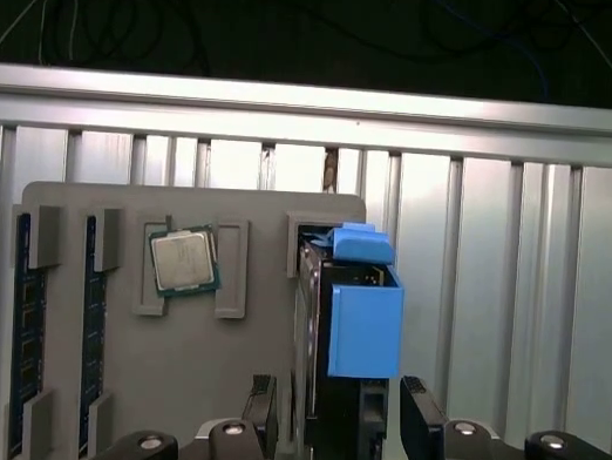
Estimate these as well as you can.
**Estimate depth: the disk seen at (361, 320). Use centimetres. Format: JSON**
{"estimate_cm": 13.1}

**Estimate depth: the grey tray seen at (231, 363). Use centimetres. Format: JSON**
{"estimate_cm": 28.1}

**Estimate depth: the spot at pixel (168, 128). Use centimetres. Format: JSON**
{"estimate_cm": 28.6}

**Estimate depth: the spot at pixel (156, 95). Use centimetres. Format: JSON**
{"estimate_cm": 28.4}

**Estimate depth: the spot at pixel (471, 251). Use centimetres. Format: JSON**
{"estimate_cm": 29.3}

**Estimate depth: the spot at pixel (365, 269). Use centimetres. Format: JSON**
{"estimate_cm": 13.4}

